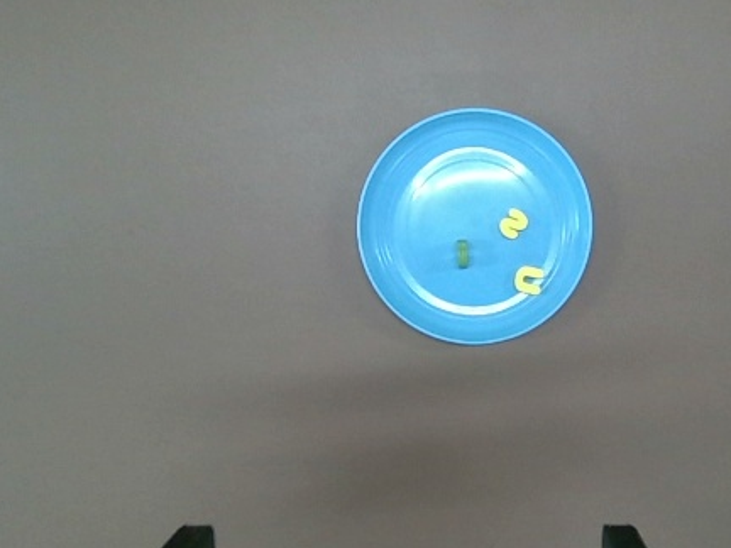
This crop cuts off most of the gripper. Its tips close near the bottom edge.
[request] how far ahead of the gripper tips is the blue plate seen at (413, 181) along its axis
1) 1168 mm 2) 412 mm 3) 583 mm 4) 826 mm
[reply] 2) 412 mm
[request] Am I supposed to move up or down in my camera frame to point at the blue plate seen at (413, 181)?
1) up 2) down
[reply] 1) up
